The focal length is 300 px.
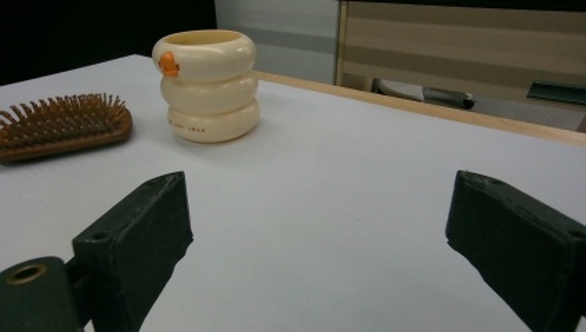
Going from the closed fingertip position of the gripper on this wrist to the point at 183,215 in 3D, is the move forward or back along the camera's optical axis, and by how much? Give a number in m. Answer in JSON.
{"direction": "back", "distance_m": 0.025}

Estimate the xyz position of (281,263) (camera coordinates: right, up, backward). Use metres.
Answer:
(-0.007, -0.063, -0.194)

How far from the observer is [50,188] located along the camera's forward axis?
0.848 feet

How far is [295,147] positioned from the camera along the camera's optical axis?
31.7 centimetres

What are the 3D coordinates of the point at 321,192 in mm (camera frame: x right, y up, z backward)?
(25, -22, -254)

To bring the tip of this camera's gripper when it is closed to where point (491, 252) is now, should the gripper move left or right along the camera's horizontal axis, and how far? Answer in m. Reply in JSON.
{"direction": "right", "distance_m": 0.047}

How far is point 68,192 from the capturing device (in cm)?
25.4

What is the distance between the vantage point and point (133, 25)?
4.555 ft

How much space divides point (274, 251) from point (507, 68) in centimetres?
134.9

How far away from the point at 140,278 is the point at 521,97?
1488mm

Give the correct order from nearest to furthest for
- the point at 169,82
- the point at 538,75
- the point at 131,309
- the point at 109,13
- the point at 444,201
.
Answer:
the point at 131,309 < the point at 444,201 < the point at 169,82 < the point at 538,75 < the point at 109,13

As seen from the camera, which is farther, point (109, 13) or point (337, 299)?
point (109, 13)

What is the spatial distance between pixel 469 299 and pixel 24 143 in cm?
39.0

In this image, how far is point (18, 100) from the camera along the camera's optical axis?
42.6 centimetres

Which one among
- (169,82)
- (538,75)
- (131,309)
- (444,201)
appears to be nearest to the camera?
(131,309)

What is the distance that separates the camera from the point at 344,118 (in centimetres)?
37.4

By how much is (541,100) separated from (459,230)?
1.41 metres

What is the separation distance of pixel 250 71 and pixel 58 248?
0.742 feet

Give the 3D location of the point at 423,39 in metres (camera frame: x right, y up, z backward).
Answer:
(0.554, 0.533, -1.249)

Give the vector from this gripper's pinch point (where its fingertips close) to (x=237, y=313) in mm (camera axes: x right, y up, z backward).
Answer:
(-39, -73, -54)

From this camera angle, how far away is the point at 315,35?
1.45 metres

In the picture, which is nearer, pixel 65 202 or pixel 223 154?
pixel 65 202

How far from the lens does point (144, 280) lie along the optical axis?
68 mm

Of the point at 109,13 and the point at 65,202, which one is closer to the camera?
the point at 65,202

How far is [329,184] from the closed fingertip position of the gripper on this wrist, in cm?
15.2

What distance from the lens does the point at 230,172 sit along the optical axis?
0.28m

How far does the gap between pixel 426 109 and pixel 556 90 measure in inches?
41.28
